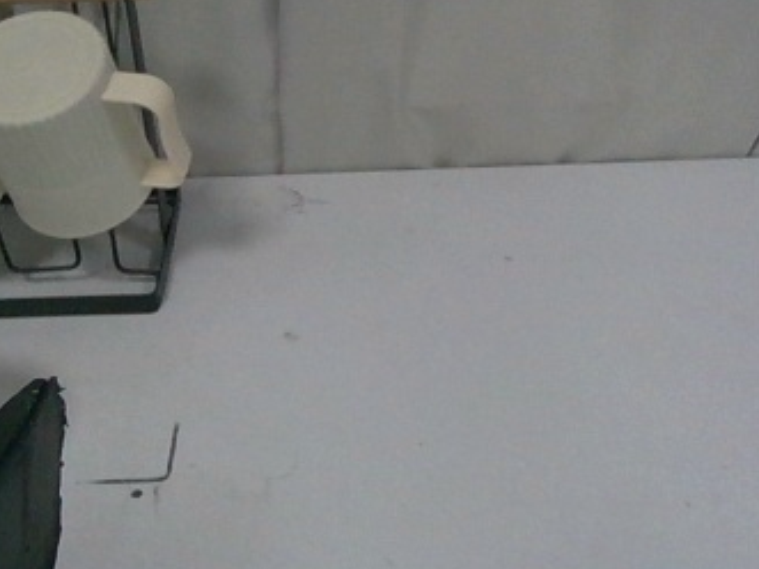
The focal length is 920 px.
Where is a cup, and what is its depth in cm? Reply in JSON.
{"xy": [44, 99], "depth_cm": 42.6}
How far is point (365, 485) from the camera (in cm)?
41.5
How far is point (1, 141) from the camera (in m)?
0.430
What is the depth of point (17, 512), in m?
0.086
